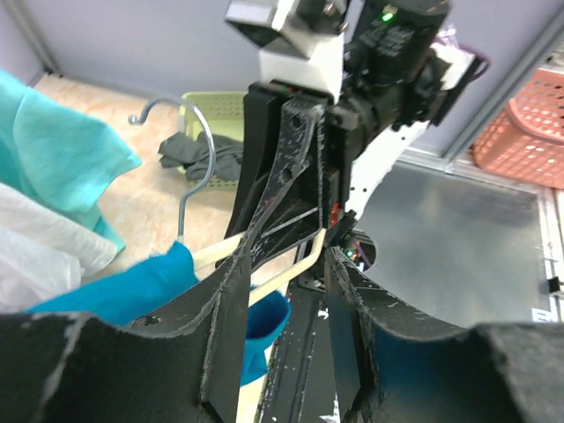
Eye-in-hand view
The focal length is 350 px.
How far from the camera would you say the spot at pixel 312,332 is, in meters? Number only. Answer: 0.613
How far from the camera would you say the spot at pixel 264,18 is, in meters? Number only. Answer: 0.174
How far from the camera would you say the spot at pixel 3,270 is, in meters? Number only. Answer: 0.320
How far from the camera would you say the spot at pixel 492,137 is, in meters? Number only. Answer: 0.761
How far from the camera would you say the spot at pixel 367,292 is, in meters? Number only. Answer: 0.095
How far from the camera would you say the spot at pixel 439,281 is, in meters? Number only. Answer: 0.679
